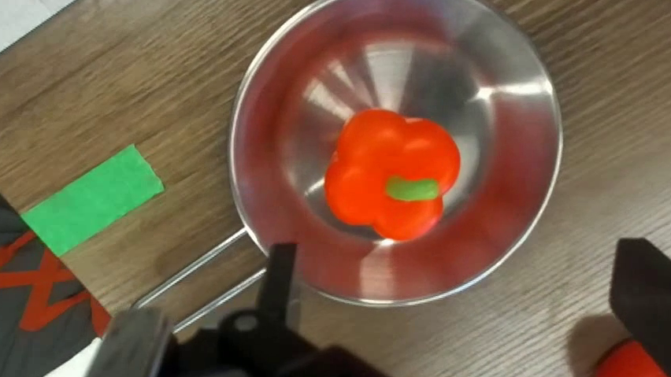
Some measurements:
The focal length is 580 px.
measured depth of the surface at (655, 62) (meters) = 0.259
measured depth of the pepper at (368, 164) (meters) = 0.230
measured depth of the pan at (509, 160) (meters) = 0.261
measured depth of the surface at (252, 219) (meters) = 0.251
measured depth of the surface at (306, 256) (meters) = 0.263
